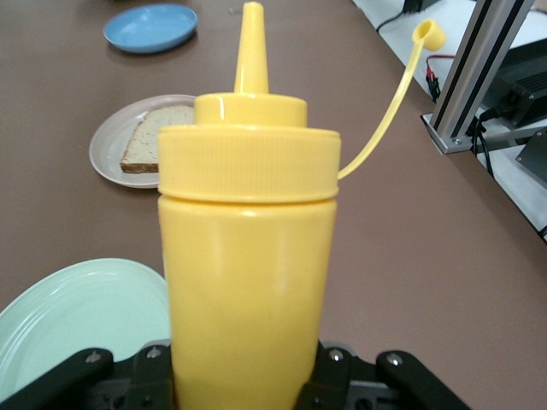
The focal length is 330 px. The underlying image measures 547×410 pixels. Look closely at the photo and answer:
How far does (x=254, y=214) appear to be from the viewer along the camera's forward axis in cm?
8.0

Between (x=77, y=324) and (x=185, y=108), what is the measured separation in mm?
344

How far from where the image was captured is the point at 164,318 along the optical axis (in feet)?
1.074

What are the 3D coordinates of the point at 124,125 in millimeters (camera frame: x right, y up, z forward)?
(-236, 127, 514)

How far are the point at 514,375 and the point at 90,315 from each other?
1.335 ft

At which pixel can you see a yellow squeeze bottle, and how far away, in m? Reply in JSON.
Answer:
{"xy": [248, 282], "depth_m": 0.085}

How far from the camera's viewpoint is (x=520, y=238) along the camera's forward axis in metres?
0.377

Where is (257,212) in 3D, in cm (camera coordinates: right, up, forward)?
(-0.4, -0.1, 8.1)

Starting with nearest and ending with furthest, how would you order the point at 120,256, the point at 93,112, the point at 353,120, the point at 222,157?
1. the point at 222,157
2. the point at 120,256
3. the point at 353,120
4. the point at 93,112

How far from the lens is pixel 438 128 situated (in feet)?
1.574

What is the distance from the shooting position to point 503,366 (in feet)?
0.976

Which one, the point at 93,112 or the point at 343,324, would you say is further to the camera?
the point at 93,112

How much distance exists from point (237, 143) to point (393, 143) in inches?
17.79

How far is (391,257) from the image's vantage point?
0.371m

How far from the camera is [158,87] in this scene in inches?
23.83

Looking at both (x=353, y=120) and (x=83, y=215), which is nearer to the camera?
(x=83, y=215)

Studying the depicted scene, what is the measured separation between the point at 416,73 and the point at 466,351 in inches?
18.90

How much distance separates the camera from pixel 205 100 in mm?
89
